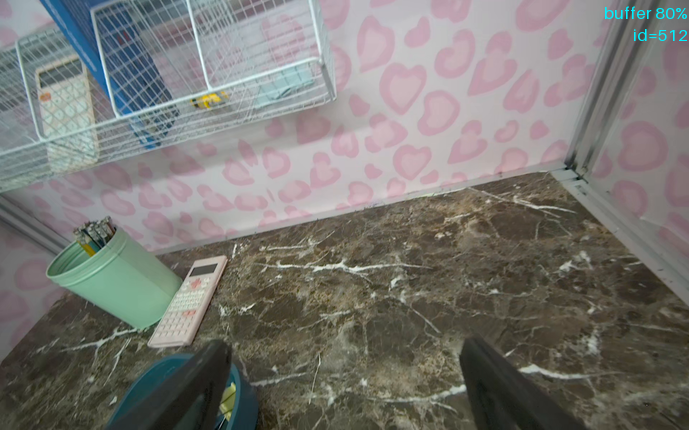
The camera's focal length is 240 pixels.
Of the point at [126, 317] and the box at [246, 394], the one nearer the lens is the box at [246, 394].
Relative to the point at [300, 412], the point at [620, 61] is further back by 6.0 centimetres.
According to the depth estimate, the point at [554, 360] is 25.4 centimetres from the camera.
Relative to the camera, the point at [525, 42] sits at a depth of 35.9 centimetres.
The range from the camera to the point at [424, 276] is 36.0 centimetres.
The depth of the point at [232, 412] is 24.6 centimetres.
